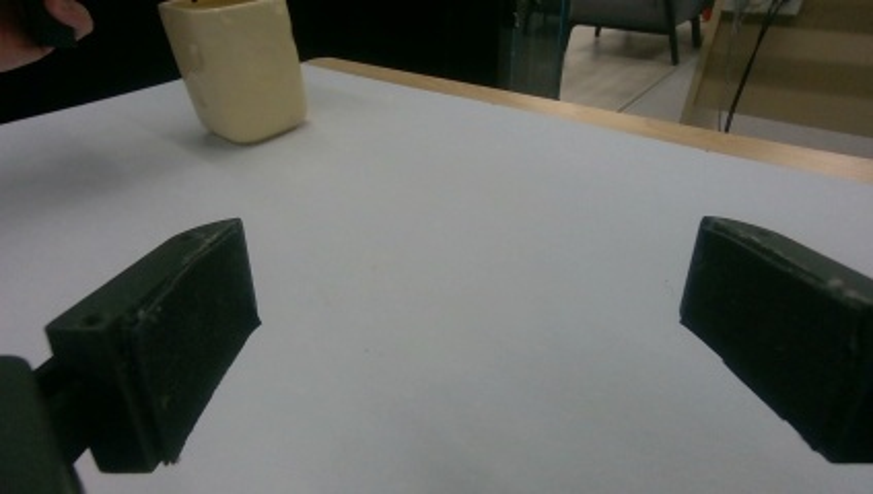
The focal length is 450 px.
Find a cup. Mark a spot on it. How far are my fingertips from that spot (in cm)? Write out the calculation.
Where the fingertips would meet: at (471, 272), depth ≈ 11.2 cm
Cup: at (229, 36), depth ≈ 34.5 cm
Forward = object depth - fingertip depth = 34.5 - 11.2 = 23.3 cm
Right of the fingertips ≈ -16.9 cm
Down from the fingertips ≈ -17.0 cm
Distance = √(forward² + right² + down²) = √(23.3² + (-16.9)² + (-17.0)²) = 33.4 cm
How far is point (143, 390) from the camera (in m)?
0.06
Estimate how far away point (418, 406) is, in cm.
18.2
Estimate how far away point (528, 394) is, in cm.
18.4
